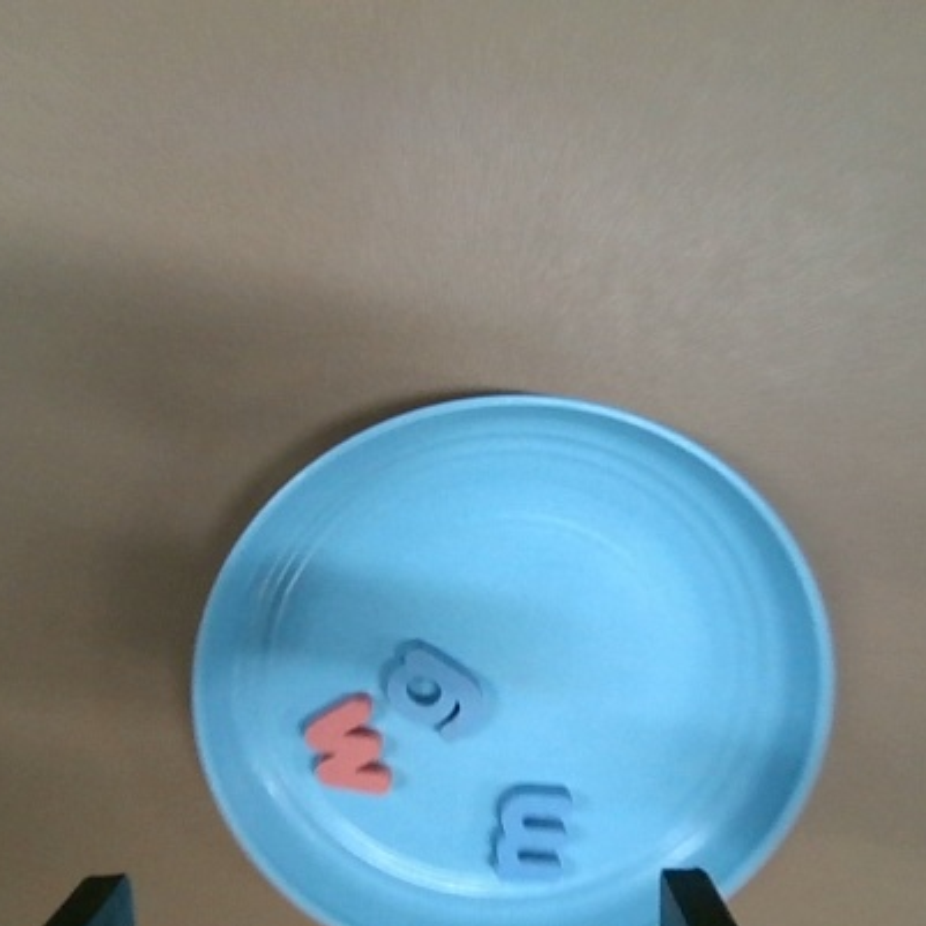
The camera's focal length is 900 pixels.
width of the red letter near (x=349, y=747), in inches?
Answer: 0.9
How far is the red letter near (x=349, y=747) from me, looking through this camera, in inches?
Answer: 11.6
